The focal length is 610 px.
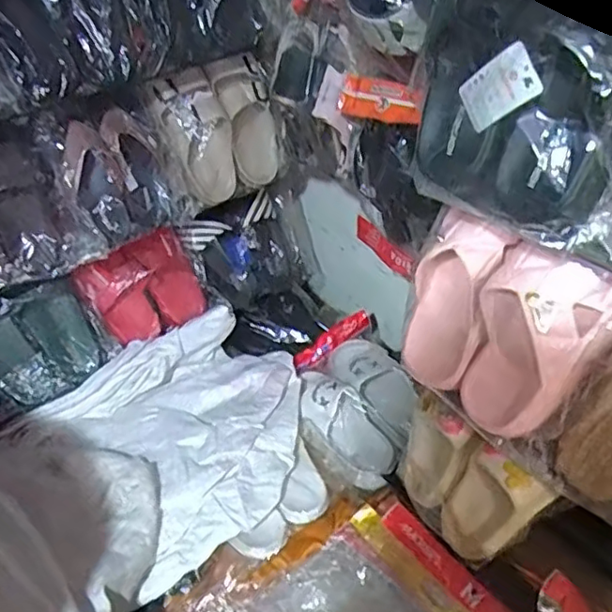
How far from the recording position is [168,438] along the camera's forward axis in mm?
1003

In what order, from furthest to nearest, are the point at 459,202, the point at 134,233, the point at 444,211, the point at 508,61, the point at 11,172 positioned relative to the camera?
the point at 134,233 → the point at 11,172 → the point at 444,211 → the point at 459,202 → the point at 508,61

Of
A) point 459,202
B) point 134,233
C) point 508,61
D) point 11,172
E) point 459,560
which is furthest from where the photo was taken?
point 134,233

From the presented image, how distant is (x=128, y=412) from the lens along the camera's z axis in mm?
1066

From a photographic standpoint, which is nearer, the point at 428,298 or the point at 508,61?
the point at 508,61

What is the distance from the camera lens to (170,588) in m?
0.848

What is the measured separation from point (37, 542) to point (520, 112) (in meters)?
0.765

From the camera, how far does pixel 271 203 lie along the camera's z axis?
1218mm

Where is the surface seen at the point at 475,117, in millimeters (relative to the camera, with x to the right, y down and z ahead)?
(137, -152, 493)

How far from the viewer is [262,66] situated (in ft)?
3.302

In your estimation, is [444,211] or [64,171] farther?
[64,171]

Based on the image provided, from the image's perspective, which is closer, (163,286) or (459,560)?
(459,560)

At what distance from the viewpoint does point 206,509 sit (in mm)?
904

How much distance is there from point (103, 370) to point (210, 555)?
0.376 m

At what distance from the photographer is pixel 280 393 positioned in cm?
106.2

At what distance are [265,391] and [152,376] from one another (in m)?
0.203

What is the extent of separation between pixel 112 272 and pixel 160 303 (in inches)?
4.42

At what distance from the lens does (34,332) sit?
1.035m

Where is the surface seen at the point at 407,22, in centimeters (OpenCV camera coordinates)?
(11.0, -30.4, 65.8)

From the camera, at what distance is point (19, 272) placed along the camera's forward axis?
934 mm

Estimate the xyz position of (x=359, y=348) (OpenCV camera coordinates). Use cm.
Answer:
(10.1, 8.0, 114.3)

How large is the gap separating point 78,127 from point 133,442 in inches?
19.76

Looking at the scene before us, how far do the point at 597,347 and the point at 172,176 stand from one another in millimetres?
722
